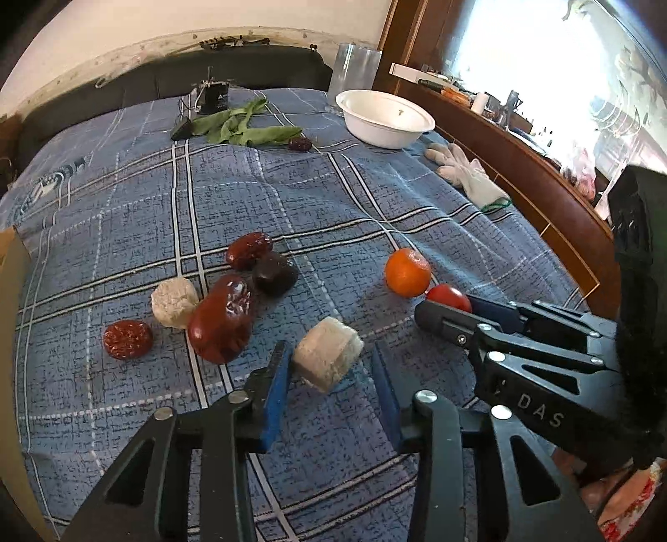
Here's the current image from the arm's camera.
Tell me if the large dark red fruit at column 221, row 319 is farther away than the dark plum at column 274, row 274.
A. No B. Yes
A.
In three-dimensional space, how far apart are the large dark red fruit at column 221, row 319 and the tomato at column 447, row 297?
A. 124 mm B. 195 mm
A.
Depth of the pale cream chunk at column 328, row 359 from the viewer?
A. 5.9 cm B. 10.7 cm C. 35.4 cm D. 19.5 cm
B.
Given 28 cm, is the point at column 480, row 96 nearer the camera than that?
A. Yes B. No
B.
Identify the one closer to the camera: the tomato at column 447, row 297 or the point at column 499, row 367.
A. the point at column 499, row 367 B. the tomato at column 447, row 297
A.
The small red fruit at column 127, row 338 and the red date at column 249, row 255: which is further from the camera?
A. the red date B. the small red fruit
A.
